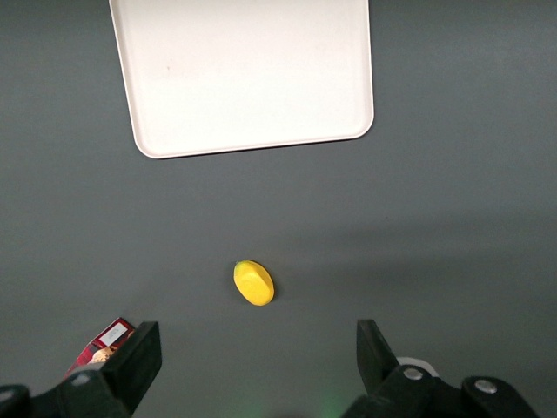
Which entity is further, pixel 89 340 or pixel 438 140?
pixel 89 340

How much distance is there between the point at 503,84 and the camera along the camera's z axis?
504 millimetres

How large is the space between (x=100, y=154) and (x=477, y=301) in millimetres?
690

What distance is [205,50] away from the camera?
20.32 inches

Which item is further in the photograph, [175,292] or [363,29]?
[175,292]

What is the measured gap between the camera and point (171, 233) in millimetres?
585

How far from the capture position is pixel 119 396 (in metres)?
0.112

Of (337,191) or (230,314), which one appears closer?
(337,191)

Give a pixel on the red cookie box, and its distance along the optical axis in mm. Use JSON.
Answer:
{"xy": [106, 341], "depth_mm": 563}

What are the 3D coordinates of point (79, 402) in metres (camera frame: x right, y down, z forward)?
(-0.055, 0.052, 0.092)

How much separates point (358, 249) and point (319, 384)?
0.906ft

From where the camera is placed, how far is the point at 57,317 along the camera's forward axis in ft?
2.066

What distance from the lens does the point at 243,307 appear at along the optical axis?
2.001 feet

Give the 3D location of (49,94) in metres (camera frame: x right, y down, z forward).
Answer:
(-0.374, -0.192, 0.540)

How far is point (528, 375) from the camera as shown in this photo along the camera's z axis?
1.998 ft

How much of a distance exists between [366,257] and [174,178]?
35.1 centimetres

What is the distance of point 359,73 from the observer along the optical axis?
515 millimetres

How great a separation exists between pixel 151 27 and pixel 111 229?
33.6 centimetres

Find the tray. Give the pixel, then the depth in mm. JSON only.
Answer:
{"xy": [248, 75], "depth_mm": 522}
